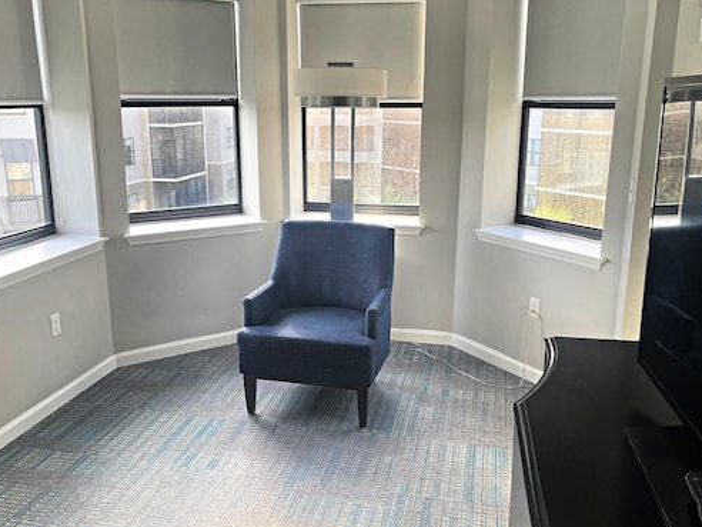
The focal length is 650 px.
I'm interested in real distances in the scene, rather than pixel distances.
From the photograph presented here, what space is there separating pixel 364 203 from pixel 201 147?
1122 millimetres

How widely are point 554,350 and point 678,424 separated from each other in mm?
489

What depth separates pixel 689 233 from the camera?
4.31 feet

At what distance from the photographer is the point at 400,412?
338cm

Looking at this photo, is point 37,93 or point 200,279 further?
point 200,279

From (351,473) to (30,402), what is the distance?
5.38 feet

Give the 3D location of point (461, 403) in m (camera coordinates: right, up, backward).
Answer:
(0.59, -0.74, -3.48)

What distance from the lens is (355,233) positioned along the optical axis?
3.68m

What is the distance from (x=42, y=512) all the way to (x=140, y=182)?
2.03 metres

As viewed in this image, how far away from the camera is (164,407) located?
11.2 ft

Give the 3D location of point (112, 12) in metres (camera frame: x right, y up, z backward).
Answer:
(-1.29, 1.36, -3.52)

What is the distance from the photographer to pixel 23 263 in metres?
3.13

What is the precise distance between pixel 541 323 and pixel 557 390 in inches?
83.6

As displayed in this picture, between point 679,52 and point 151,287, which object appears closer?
point 679,52

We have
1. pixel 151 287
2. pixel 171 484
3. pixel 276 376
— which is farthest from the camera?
pixel 151 287

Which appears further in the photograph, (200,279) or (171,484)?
(200,279)

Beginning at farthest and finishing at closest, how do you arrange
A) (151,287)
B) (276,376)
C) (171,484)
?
(151,287) → (276,376) → (171,484)

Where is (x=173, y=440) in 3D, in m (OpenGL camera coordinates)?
(-0.84, -0.84, -3.09)

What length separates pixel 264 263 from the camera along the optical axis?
4278mm

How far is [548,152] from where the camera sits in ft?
12.5

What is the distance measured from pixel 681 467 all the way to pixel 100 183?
325 cm

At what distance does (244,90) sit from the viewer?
410 centimetres

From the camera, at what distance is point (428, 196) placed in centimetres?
412
